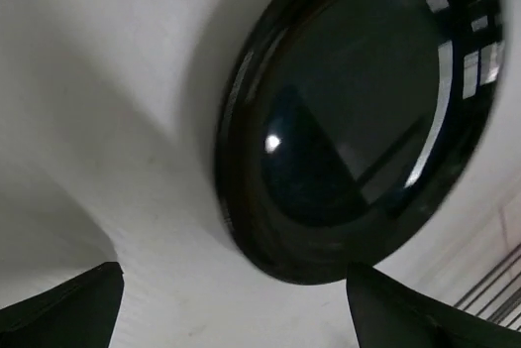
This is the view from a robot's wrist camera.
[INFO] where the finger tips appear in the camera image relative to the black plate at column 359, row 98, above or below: Below.
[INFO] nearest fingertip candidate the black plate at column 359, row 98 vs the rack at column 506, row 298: The black plate.
